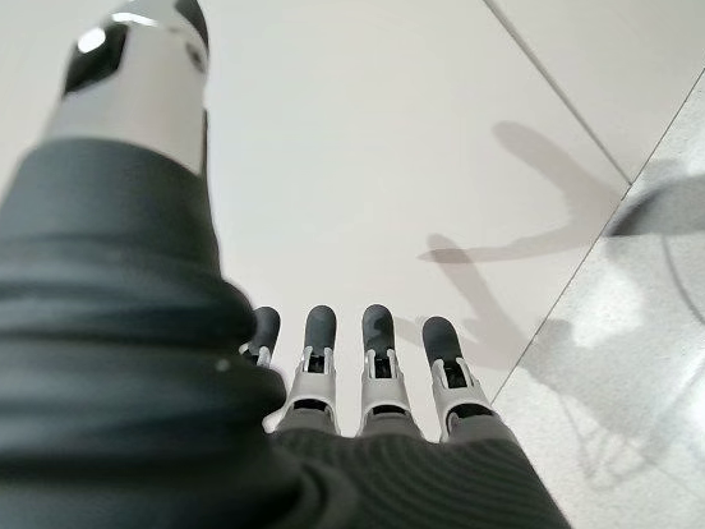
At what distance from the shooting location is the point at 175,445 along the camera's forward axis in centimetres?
4.7

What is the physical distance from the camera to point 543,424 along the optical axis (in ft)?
2.070

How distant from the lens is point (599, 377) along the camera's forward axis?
587 millimetres

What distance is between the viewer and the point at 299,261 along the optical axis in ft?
0.755

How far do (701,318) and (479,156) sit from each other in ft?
1.505

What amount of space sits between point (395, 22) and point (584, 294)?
1.841 feet

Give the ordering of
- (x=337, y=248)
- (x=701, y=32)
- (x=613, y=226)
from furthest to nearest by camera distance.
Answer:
(x=613, y=226) > (x=701, y=32) > (x=337, y=248)

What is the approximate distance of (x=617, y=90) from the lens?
13.96 inches

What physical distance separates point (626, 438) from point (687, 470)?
73 millimetres

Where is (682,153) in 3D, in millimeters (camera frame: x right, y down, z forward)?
(447, -150, 538)

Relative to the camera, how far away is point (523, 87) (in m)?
0.270

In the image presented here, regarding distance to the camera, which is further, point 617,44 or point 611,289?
point 611,289

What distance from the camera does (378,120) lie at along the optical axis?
0.688 ft

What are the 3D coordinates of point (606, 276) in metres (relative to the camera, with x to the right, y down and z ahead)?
(0.376, 0.019, 0.588)

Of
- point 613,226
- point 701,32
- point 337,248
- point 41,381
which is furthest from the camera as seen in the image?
point 613,226

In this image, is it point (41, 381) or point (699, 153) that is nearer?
point (41, 381)

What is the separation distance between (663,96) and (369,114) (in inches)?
15.92

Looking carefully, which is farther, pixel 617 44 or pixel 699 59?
pixel 699 59

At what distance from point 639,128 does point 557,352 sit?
347 mm

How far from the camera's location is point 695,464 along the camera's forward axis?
509 mm

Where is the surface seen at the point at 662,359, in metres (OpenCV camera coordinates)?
(0.424, 0.131, 0.542)

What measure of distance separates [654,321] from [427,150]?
0.504 metres

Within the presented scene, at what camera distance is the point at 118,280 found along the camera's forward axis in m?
0.048
